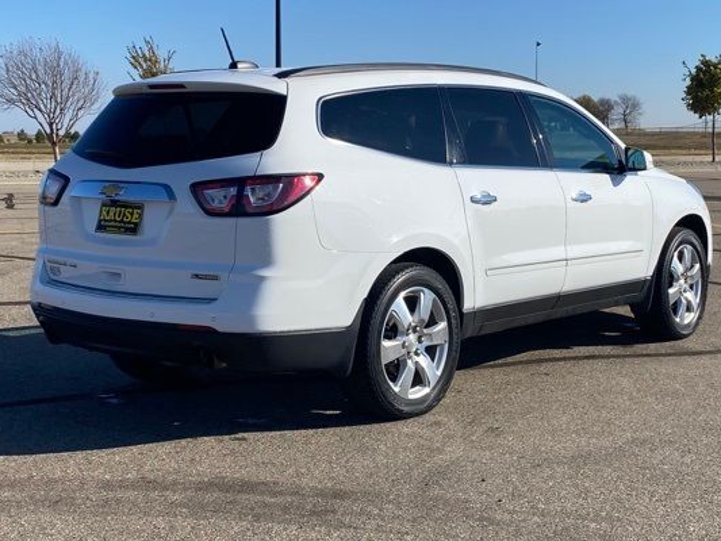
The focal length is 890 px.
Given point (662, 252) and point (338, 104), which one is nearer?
point (338, 104)

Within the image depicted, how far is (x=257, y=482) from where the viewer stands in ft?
12.8

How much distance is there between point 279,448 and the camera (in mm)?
4341

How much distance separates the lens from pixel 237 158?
414 cm

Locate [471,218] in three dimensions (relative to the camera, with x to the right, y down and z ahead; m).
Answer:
(0.61, -0.29, 4.92)

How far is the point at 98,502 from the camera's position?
146 inches

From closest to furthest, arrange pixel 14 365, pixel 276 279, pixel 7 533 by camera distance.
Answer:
pixel 7 533
pixel 276 279
pixel 14 365

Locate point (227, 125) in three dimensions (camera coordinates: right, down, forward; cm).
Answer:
(-64, -70, 432)

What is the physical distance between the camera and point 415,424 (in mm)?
4688

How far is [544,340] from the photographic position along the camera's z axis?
660 centimetres

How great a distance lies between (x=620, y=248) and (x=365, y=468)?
2.78 meters

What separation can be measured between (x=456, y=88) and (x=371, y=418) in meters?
1.98

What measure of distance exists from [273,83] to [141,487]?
1988 millimetres

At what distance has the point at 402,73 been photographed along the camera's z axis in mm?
4940

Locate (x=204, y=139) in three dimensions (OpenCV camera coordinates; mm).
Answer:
(-745, -626, 4299)

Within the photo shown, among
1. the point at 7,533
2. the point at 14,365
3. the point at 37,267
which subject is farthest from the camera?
the point at 14,365

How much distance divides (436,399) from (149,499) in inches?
67.1

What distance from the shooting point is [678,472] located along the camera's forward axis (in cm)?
397

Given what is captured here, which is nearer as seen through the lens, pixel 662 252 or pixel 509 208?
pixel 509 208

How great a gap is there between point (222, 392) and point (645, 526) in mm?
2711

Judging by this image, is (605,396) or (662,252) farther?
(662,252)

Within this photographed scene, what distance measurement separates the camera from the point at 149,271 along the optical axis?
4.23m

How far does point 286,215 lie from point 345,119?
28.8 inches
